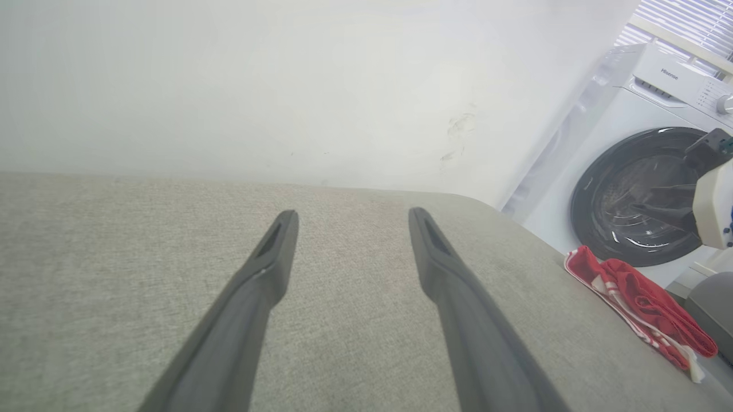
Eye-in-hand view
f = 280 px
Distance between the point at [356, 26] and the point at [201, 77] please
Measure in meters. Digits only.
0.251
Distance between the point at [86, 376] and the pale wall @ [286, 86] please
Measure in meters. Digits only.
0.426
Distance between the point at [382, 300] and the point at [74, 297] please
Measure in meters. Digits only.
0.181
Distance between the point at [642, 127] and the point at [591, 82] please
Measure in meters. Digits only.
0.191
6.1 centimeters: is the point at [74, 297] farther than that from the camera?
yes
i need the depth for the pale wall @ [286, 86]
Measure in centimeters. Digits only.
45.2
